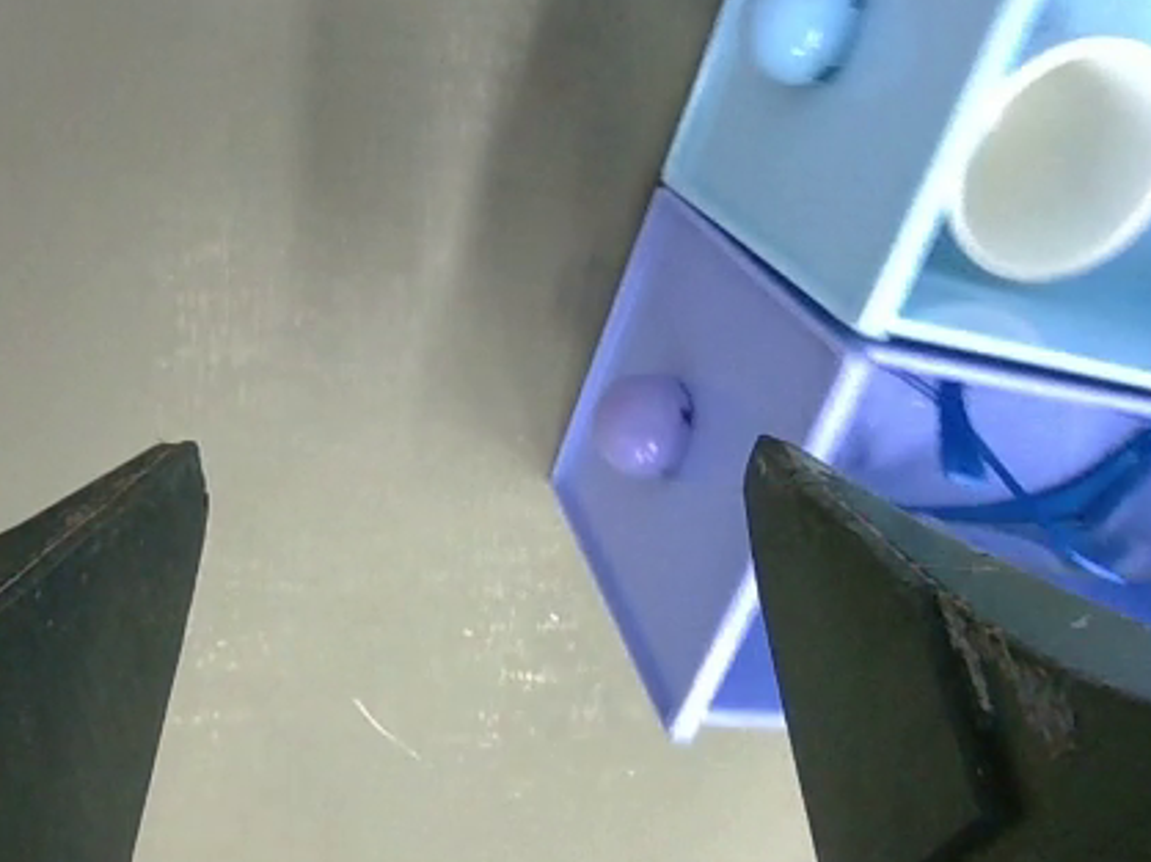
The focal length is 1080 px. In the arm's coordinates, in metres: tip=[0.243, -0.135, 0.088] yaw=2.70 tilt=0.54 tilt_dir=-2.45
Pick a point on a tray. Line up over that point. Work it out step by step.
Tray: at (808, 166)
Spot straight below the gripper: (381, 289)
Gap right in the image ≈ 0.062 m
Gap up in the image ≈ 0.033 m
Image right, in the arm's axes = (cos(yaw), sin(yaw)) = (cos(2.70), sin(2.70)) = (-0.904, 0.427)
Image up, in the arm's axes = (-sin(yaw), cos(yaw)) = (-0.427, -0.904)
Move = gap right × image right + gap up × image up = 0.062 × (-0.904, 0.427) + 0.033 × (-0.427, -0.904) = (-0.070, -0.003) m
Goal = tip + move = (0.243, -0.135) + (-0.070, -0.003) = (0.173, -0.138) m
Distance to move = √((-0.070)² + (-0.003)²) = 0.070 m
Lined up before moving (within 0.02 m)? 0.070 ≥ 0.02, so no
